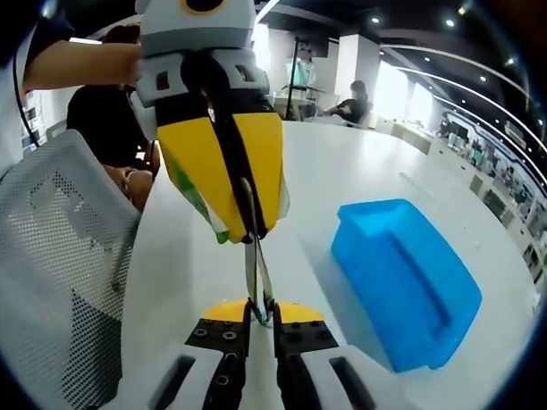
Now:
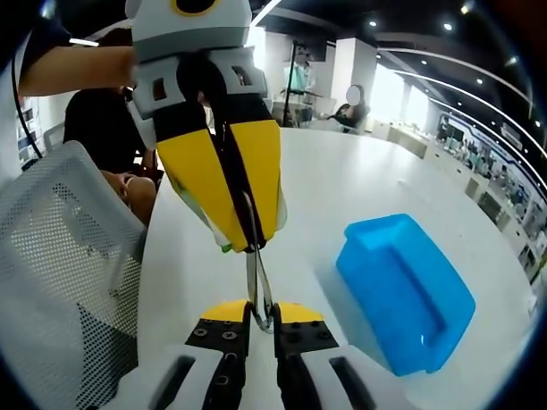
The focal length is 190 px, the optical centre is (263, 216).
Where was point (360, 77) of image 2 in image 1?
[363, 73]
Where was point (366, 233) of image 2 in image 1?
[362, 216]
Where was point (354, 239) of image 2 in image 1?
[349, 222]
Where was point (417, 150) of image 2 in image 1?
[421, 146]
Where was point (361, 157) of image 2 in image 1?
[362, 149]
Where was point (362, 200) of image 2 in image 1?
[362, 189]
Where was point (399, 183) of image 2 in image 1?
[401, 175]
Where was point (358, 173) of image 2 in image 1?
[359, 164]
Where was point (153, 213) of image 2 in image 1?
[148, 200]
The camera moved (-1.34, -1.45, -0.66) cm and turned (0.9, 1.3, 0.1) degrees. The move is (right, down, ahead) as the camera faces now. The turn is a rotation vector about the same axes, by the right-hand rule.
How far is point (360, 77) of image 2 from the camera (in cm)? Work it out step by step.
Match in image 1: (363, 73)
Lens distortion: too large to triangulate
Depth by eye: about 282.1 cm
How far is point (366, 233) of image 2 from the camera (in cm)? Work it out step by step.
Match in image 1: (362, 216)
Lens distortion: too large to triangulate
Depth by eye: about 18.7 cm
